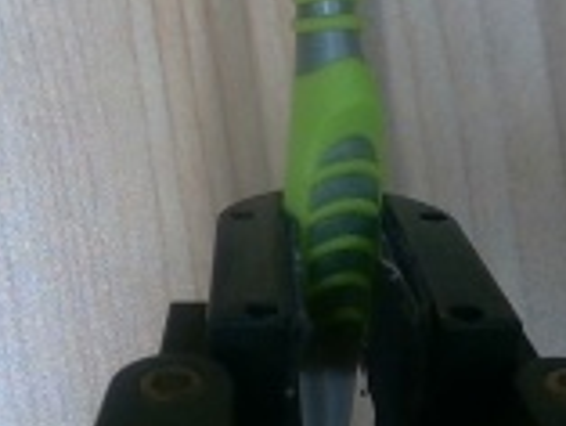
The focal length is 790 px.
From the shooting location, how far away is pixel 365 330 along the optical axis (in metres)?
0.097

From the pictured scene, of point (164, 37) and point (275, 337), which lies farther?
point (164, 37)

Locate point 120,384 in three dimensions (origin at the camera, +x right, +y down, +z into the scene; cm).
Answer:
(-1.5, 1.6, 7.2)

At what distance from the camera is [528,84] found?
5.12 inches

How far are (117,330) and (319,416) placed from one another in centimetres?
4.3

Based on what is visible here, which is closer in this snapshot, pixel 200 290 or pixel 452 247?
pixel 452 247

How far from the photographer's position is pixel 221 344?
7.6cm

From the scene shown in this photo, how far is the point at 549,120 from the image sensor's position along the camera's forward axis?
0.131m

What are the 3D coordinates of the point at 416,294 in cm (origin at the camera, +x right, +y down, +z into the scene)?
(1.4, 0.9, 8.3)

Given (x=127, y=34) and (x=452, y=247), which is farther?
(x=127, y=34)

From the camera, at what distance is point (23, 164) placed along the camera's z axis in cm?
12.2

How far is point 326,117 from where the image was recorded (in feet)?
0.307

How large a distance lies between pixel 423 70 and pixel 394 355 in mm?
58

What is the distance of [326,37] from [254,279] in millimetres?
31

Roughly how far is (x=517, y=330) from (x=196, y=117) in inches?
2.60

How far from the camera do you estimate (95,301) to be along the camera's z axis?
126mm

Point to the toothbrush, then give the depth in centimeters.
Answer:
(329,182), 9.4 centimeters

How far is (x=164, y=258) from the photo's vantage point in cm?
12.6
